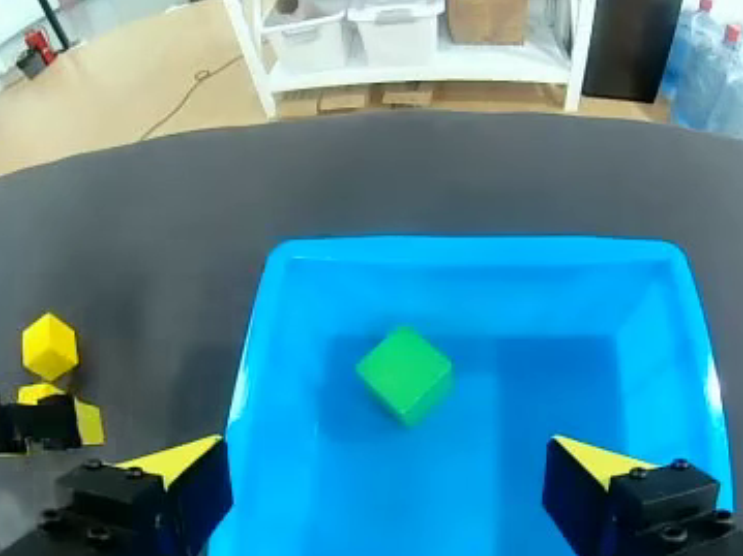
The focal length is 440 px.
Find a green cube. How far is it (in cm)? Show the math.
Pixel: (410, 377)
Edges: (381, 399), (432, 347)
Span in pixels = √((432 - 381)² + (399 - 347)²) = 73 px
True span ≈ 3.1 cm
Distance from the camera = focal length × true span / span in pixels = 440 × 3.1 / 73 = 18.7 cm
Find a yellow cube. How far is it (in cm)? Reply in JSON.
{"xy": [50, 356], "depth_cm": 21.3}
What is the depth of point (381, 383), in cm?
18.2
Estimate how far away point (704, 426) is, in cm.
12.1
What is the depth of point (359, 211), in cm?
27.0
